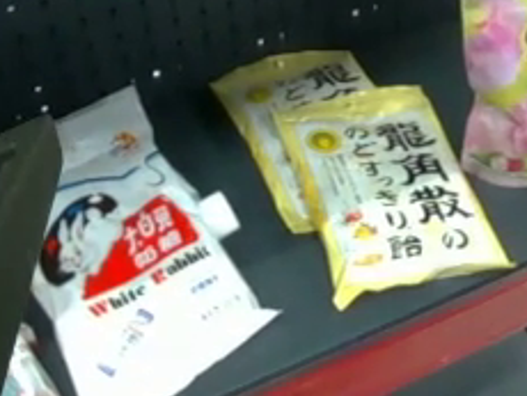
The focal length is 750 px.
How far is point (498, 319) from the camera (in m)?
0.554
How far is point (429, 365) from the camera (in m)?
0.539
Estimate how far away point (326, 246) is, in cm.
53.6
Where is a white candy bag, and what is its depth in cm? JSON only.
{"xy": [145, 296], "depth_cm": 48.5}
